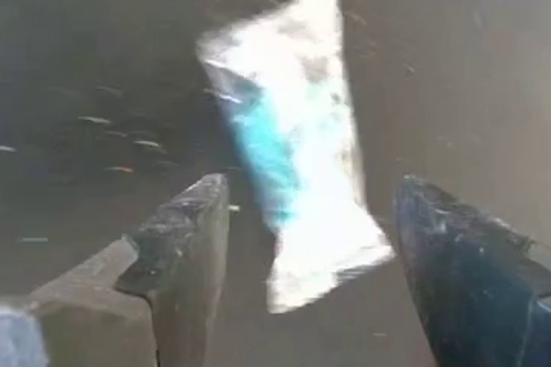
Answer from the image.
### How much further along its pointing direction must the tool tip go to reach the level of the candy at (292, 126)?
0.9 in in the pointing direction.

